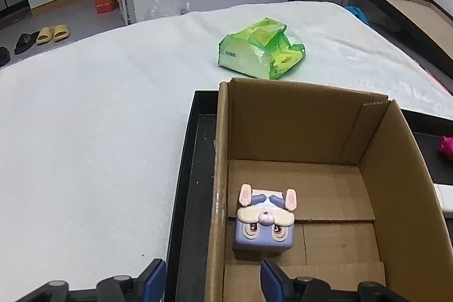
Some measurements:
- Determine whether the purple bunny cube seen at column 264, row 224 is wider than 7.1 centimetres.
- No.
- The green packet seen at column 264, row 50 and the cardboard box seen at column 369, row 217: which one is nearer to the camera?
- The cardboard box.
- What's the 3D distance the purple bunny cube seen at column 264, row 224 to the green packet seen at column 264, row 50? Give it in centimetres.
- 26.6 centimetres.
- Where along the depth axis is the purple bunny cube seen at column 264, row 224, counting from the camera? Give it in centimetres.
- 20.5 centimetres.
